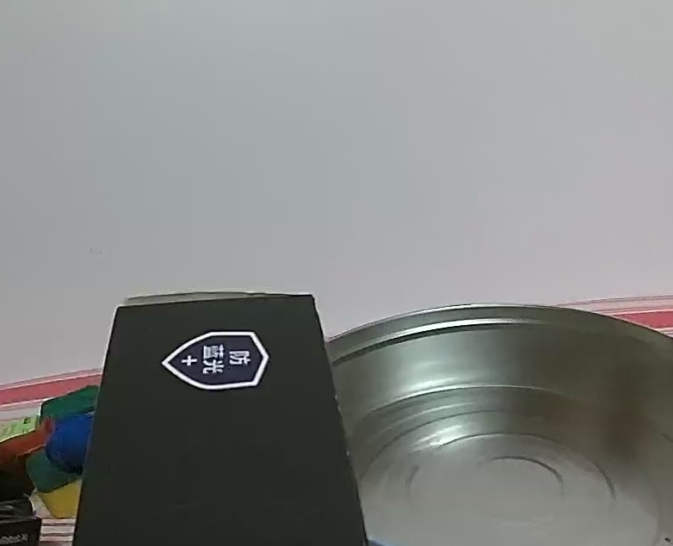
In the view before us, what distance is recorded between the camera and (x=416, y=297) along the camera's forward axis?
58.9cm

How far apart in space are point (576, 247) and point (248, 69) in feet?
1.334

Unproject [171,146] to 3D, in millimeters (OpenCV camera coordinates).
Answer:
(-163, -137, 528)

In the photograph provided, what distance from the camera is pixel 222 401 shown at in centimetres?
9.6

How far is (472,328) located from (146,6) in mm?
442

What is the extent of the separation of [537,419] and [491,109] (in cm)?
35.1

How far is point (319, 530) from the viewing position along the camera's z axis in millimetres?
75

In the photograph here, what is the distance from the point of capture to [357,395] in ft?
1.121

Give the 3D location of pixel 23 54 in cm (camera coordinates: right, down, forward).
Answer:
(-31.7, -26.4, 48.1)

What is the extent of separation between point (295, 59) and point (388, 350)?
1.054 feet

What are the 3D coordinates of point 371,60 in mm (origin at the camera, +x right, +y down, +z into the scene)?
(45, -222, 524)

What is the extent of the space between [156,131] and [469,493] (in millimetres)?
448

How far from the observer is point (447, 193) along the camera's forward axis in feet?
1.849

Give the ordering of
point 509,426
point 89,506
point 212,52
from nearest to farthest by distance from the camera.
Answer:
point 89,506
point 509,426
point 212,52

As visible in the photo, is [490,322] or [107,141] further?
[107,141]

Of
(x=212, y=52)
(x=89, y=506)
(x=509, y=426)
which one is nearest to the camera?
(x=89, y=506)

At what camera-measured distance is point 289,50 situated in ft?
1.688

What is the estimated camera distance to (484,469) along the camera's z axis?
0.296 m

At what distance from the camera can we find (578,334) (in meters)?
0.320

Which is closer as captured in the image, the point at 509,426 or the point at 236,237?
the point at 509,426

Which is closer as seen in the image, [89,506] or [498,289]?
[89,506]

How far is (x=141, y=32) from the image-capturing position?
493mm

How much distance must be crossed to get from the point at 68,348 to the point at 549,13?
0.690 meters
